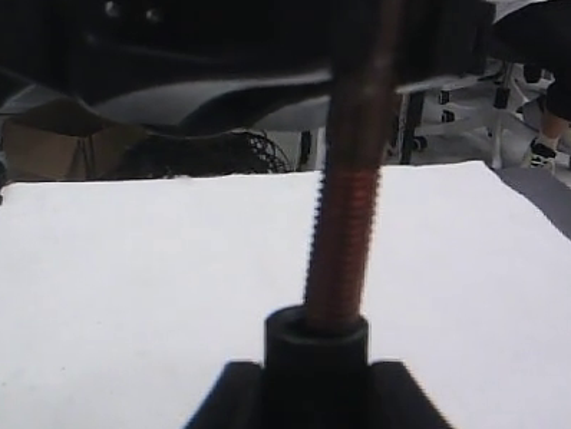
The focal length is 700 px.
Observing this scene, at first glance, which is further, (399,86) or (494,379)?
(494,379)

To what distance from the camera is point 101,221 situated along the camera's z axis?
0.64 m

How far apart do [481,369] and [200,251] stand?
252mm

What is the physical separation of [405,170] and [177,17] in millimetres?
657

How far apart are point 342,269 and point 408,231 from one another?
21.71 inches

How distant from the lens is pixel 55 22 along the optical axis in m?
0.14

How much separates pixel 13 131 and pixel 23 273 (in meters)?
1.61

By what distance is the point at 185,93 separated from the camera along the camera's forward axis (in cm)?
12.8

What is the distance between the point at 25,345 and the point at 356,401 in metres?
0.42

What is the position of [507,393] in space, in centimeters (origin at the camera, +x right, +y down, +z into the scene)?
(14.6, 11.8, 45.7)

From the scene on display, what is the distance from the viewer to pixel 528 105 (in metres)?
2.54

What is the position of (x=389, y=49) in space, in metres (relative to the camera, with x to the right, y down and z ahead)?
(0.014, -0.021, 0.091)

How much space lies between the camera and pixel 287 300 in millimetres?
541

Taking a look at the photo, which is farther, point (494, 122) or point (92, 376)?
point (494, 122)

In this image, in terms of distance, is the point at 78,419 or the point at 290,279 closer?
the point at 78,419

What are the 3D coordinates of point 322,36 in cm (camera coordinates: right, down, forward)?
(0.5, -2.4, 9.6)

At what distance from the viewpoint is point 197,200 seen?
0.68 m

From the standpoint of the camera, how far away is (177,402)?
1.444 feet

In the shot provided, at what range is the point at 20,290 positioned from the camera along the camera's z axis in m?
0.54

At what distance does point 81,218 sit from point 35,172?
149.3cm

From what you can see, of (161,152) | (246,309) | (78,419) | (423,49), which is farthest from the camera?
(161,152)

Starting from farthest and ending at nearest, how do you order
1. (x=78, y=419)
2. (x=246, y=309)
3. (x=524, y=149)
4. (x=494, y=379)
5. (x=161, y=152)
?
(x=524, y=149)
(x=161, y=152)
(x=246, y=309)
(x=494, y=379)
(x=78, y=419)

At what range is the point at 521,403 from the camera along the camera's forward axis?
44.9cm
